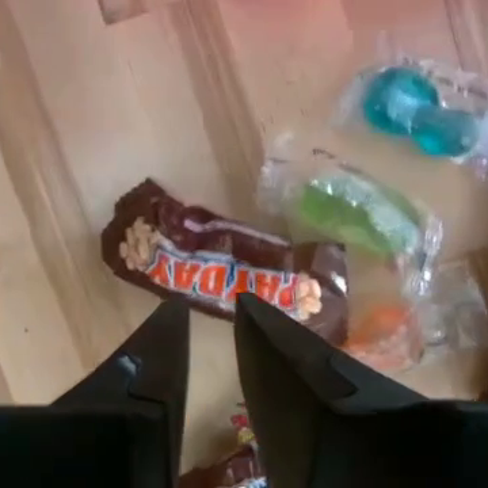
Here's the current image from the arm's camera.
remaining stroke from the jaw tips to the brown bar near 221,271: 5 centimeters
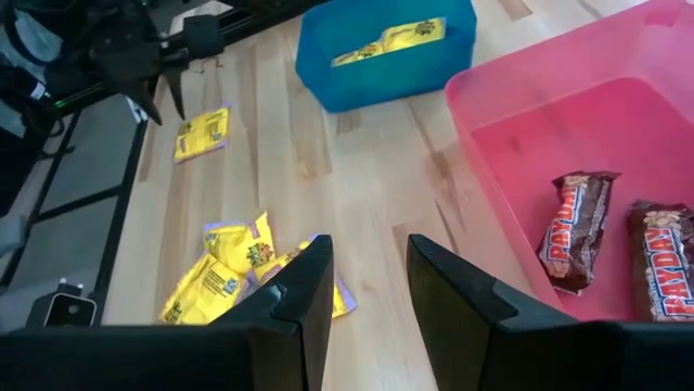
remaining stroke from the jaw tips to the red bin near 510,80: 22 centimeters
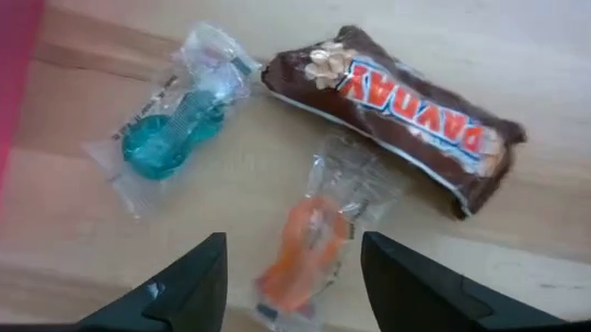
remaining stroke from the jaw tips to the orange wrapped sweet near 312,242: 3 centimeters
